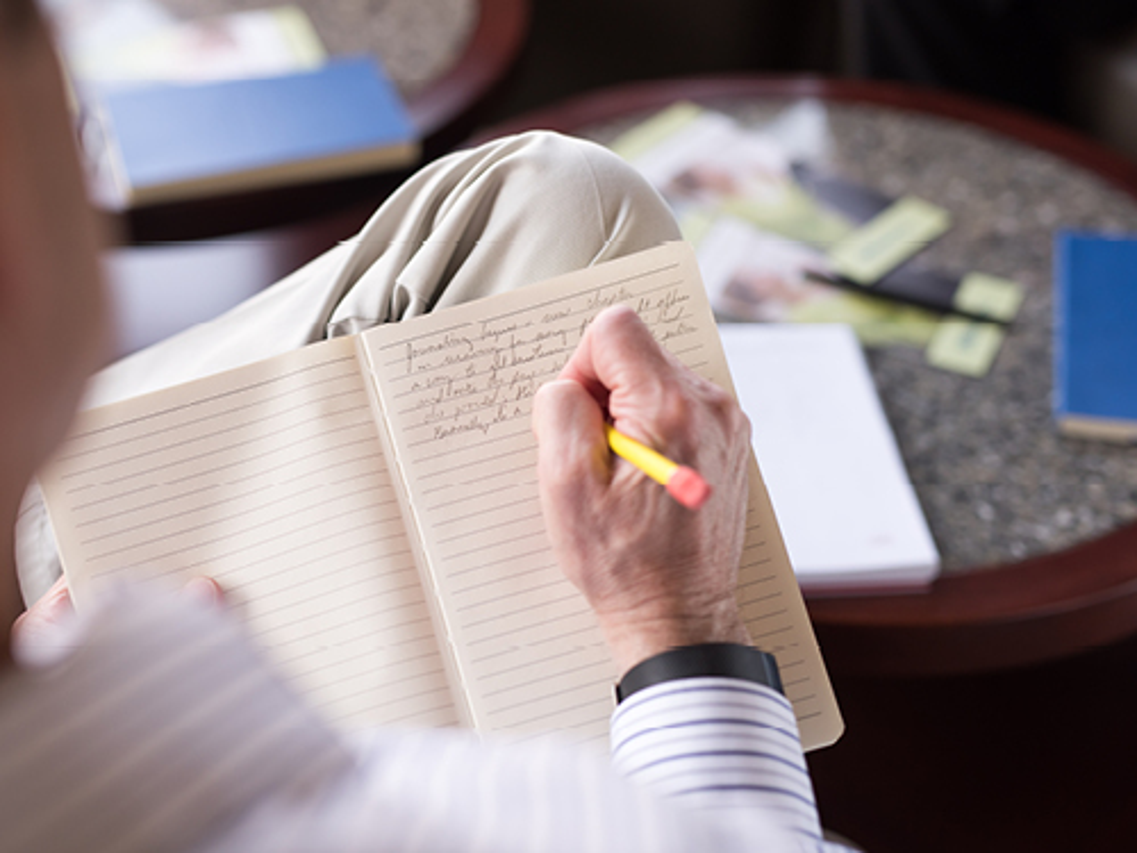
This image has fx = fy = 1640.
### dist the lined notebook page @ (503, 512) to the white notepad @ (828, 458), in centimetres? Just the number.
34.3

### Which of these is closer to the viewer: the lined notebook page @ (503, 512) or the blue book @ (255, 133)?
lined notebook page

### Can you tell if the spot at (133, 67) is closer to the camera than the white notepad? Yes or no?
no

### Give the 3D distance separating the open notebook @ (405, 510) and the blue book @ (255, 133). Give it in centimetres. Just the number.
60.5

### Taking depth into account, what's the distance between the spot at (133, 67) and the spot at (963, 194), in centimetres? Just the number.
60.6

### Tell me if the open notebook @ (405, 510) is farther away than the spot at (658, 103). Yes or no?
no

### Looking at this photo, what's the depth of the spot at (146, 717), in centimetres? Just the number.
45.8

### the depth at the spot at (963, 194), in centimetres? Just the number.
112.1

